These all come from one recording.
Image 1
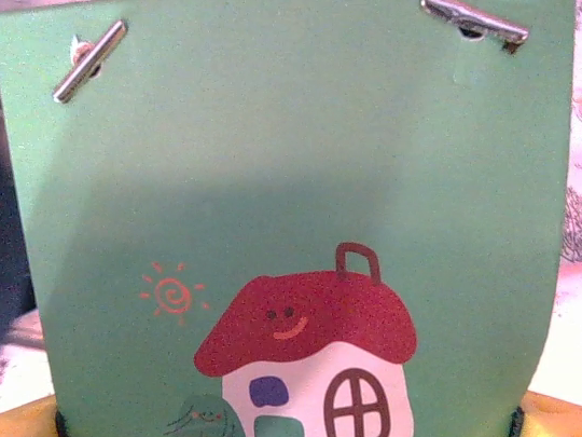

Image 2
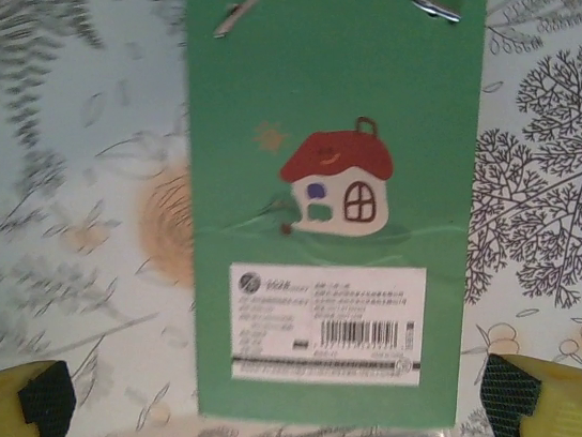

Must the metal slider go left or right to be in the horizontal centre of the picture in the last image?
left

